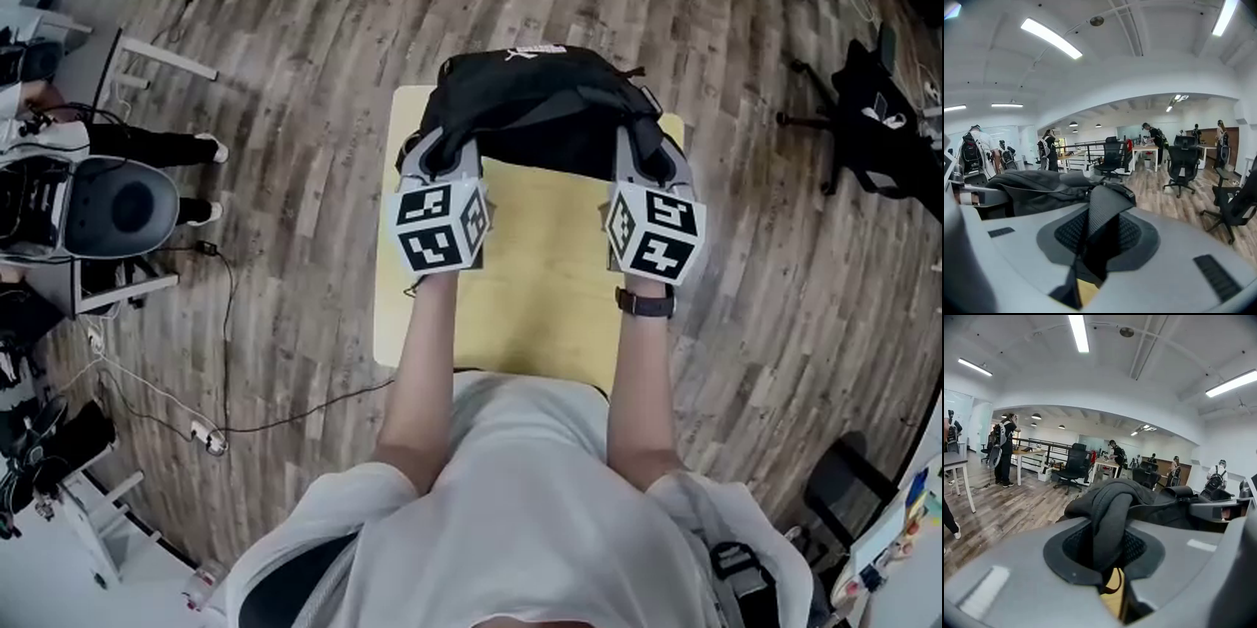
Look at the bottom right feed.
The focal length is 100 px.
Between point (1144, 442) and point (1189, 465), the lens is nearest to point (1189, 465).
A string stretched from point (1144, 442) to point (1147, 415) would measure 9.9 ft.
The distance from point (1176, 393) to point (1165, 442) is 9.8 ft.
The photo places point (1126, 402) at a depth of 7.3 ft.
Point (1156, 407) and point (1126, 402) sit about 3.0 ft from each other.
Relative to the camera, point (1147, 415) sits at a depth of 7.5 ft.
